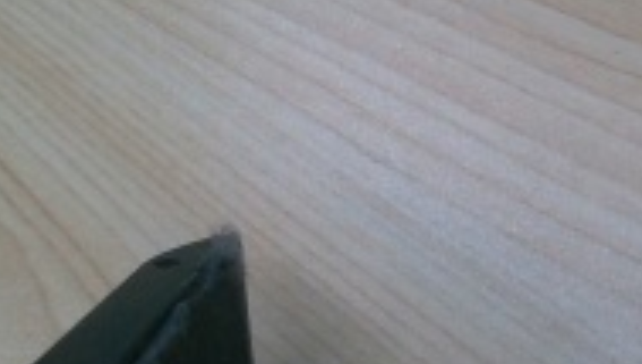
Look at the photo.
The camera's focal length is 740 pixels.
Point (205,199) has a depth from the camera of 12.6 centimeters.
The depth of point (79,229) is 12.7 centimeters.
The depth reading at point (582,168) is 11.8 centimeters.
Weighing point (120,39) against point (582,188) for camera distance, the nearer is point (582,188).
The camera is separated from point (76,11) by 15.4 centimeters.
